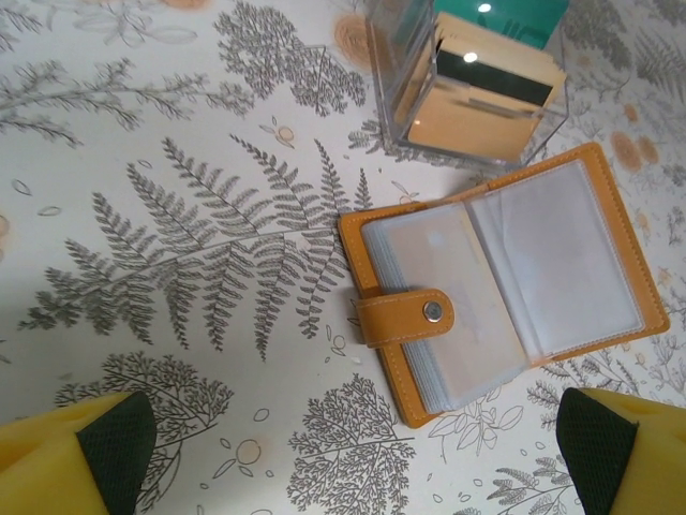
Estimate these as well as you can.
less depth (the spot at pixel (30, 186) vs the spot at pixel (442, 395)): The spot at pixel (30, 186)
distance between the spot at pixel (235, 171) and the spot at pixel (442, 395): 0.138 m
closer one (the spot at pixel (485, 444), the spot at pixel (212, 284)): The spot at pixel (212, 284)
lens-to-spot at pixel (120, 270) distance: 0.156 m
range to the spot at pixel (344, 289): 0.196 m
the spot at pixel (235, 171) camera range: 0.189 m
